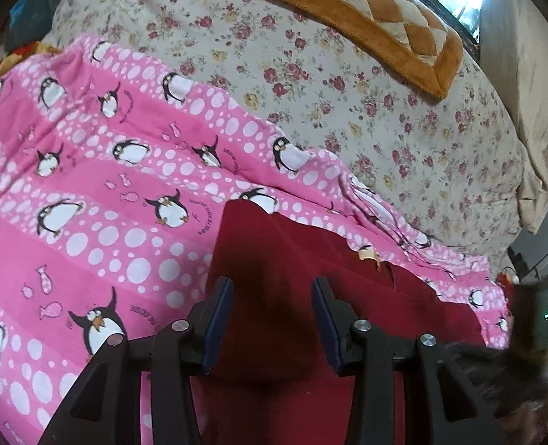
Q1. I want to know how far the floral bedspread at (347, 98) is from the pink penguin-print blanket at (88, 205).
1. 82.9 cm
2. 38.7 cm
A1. 2. 38.7 cm

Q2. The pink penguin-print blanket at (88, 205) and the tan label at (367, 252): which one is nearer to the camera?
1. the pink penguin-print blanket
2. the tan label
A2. 1. the pink penguin-print blanket

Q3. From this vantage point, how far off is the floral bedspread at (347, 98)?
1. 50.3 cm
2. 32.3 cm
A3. 2. 32.3 cm

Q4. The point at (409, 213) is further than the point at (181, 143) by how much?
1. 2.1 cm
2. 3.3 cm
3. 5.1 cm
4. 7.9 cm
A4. 4. 7.9 cm

